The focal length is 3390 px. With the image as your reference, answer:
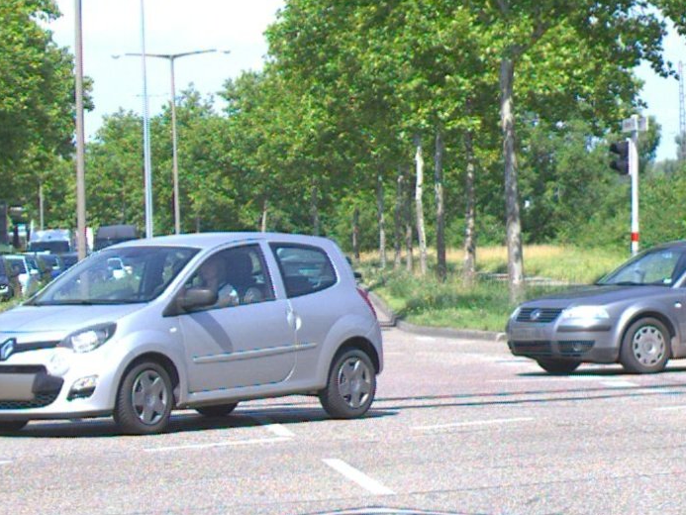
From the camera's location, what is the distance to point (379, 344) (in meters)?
26.7

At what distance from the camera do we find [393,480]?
19.7 meters

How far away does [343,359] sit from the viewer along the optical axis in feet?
86.3

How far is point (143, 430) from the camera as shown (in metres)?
25.5

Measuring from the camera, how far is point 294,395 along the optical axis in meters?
26.0

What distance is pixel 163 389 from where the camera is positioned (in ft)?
81.7

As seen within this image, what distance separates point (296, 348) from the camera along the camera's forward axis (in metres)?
25.8

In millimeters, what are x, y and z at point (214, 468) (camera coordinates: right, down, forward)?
(-788, 1284, 20784)

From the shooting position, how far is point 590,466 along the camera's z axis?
68.0 feet

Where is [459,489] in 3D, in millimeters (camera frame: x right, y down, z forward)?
(649, 1280, 18864)

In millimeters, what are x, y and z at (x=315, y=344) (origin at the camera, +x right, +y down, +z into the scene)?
(-211, 658, 26032)

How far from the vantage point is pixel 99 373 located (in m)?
24.8

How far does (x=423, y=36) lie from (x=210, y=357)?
5158 cm
